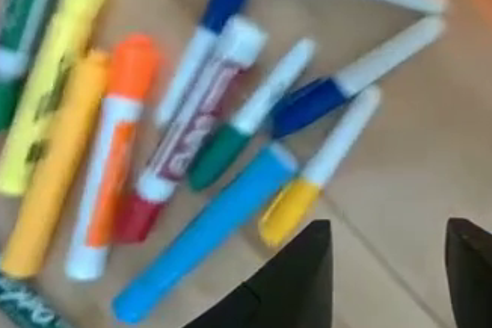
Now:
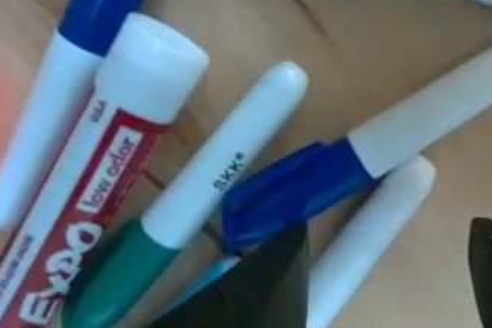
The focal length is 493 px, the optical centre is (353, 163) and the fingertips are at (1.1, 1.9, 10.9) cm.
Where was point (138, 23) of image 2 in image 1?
[235, 19]
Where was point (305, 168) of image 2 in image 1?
[313, 90]
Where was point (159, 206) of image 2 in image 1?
[241, 112]
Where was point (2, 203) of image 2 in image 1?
[167, 106]
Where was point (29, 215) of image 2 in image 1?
[179, 112]
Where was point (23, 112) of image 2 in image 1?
[178, 64]
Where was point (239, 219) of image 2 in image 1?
[281, 118]
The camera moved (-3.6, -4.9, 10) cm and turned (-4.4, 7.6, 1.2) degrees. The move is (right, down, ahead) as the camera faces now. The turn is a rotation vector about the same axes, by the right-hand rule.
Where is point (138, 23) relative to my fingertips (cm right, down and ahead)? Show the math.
In image 1: (235, 19)
Lens distortion: small
With the camera's turn undone = (235, 19) rotated by (4.4, -7.6, -1.2) degrees = (155, -27)
Disparity in y = -27 - 23 = -50 px
Pixels from centre = -27 - 163 = -190 px
Depth = (focal length × move down - pixels from centre × move ahead) / disparity = (493 × (-4.9) - (-190) × 10) / (-50) = (-2415.7 - (-1900)) / (-50) = -515.7 / (-50) = 10.3 cm
Right of the camera = (x - centre x) × depth / focal length = (138 - 353) × 10.3 / 493 = -4.5 cm
Down from the camera = (y - centre y) × depth / focal length = (23 - 163) × 10.3 / 493 = -2.9 cm
Offset = (right, down, depth) - fingertips = (-4.5, -2.9, 10.3) - (1.1, 1.9, 10.9) = (-5.6, -4.8, -0.6) cm
Is that point where the fingertips would close? no
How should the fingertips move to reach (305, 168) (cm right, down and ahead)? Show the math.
In image 1: (313, 90)
Lens distortion: small
With the camera's turn undone = (313, 90) rotated by (4.4, -7.6, -1.2) degrees = (243, 50)
Disparity in y = 50 - 168 = -118 px
Pixels from centre = 50 - 163 = -113 px
Depth = (focal length × move down - pixels from centre × move ahead) / disparity = (493 × (-4.9) - (-113) × 10) / (-118) = (-2415.7 - (-1130)) / (-118) = -1285.7 / (-118) = 10.9 cm
Right of the camera = (x - centre x) × depth / focal length = (305 - 353) × 10.9 / 493 = -1.1 cm
Down from the camera = (y - centre y) × depth / focal length = (168 - 163) × 10.9 / 493 = 0.1 cm
Offset = (right, down, depth) - fingertips = (-1.1, 0.1, 10.9) - (1.1, 1.9, 10.9) = (-2.2, -1.8, 0.0) cm
Is that point where the fingertips would close? maybe
